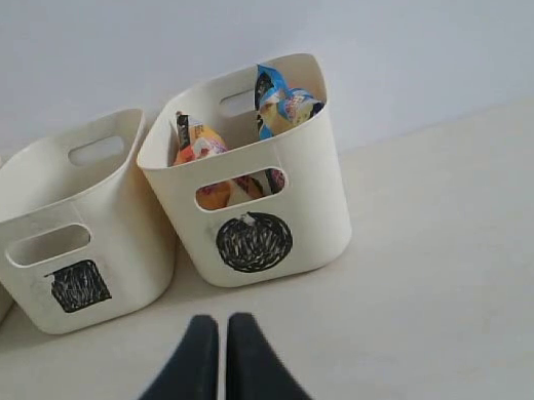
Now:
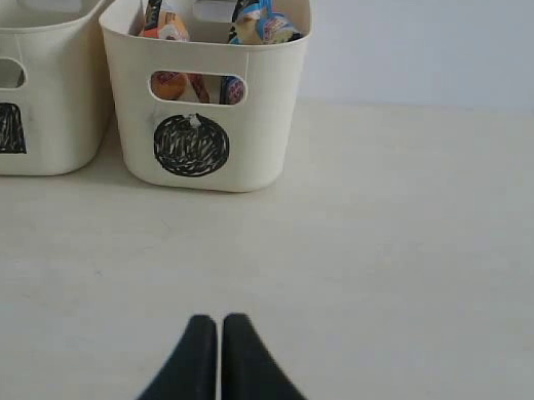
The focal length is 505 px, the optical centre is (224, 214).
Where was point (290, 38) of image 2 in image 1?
[311, 111]
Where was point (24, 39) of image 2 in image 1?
[79, 204]
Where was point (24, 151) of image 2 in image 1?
[109, 296]
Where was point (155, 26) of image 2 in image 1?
[188, 143]
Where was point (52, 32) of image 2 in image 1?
[101, 188]
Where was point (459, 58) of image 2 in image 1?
[494, 56]
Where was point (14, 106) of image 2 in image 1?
[89, 261]
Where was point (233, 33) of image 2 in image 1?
[260, 120]
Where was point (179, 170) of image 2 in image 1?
[251, 268]
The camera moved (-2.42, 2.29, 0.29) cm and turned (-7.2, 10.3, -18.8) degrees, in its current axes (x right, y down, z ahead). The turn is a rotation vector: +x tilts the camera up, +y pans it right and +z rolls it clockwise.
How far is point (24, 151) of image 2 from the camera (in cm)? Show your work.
Same point in image 1: (109, 296)
Lens distortion: small
Corrected for the turn = (109, 296) rotated by (7.2, -10.3, 18.8) degrees = (0, 177)
Parallax in y = 177 - 151 = 26 px
Pixels from centre = 177 - 214 = -37 px
Depth = (focal length · move down - pixels from centre · move ahead) / parallax = (505 · 2.29 - (-37) · 0.29) / 26 = (1156.45 - (-10.73)) / 26 = 1167.18 / 26 = 44.9 cm
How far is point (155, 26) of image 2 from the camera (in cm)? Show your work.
Same point in image 1: (188, 143)
Lens distortion: small
Corrected for the turn = (188, 143) rotated by (7.2, -10.3, 18.8) degrees = (131, 51)
Parallax in y = 51 - 26 = 25 px
Pixels from centre = 51 - 214 = -163 px
Depth = (focal length · move down - pixels from centre · move ahead) / parallax = (505 · 2.29 - (-163) · 0.29) / 25 = (1156.45 - (-47.27)) / 25 = 1203.72 / 25 = 48.1 cm
